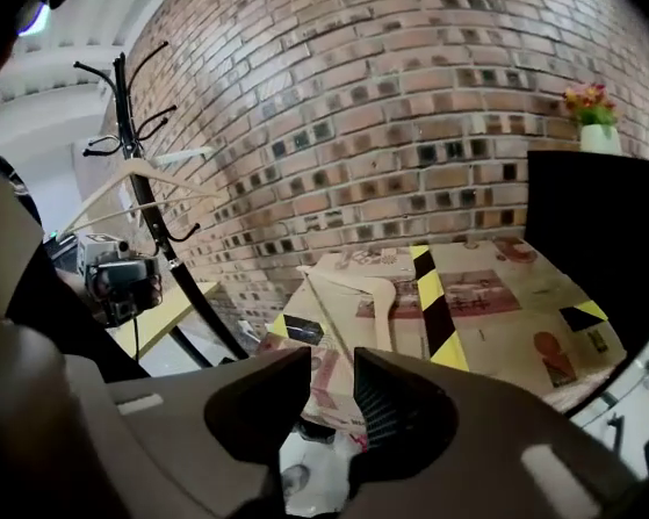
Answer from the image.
Operator: I'd like the distance from the camera to the brick wall at (401, 121).
Robot: 32.7 cm
Operator: the depth at pixel (369, 304)?
Robot: 31.3 cm
Operator: is pixel (423, 379) more distant from the lens than pixel (186, 218)
True or false?
Robot: False
Operator: Say how far the brick wall at (401, 121) is from pixel (347, 366).
Robot: 50.2 cm
Operator: what is distance between pixel (304, 174) and pixel (186, 218)
Robot: 70.2 cm
Operator: Depth check: which is nearer the camera, pixel (215, 203) or pixel (347, 366)?
Robot: Pixel (347, 366)
Operator: Pixel (423, 379) and pixel (439, 379): distance?
Robot: 0.7 cm
